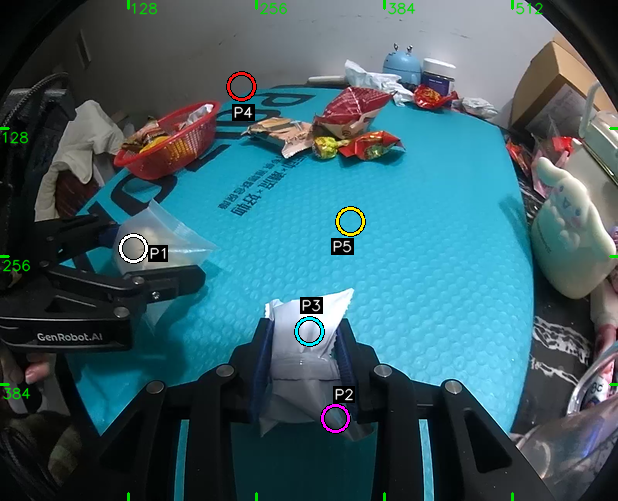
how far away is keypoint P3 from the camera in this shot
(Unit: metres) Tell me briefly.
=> Somewhere near 0.095 metres.
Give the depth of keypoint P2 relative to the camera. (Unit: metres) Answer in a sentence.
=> It's roughly 0.075 metres from the lens.
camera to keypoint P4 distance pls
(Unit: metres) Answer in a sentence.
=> That's 0.605 metres.
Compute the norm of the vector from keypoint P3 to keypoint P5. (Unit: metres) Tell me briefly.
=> Roughly 0.110 metres in a straight line.
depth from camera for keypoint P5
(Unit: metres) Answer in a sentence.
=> I'd say 0.180 metres.
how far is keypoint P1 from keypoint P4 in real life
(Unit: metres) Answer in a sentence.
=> That's roughly 0.759 metres.
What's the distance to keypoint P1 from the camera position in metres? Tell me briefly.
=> 0.122 metres.
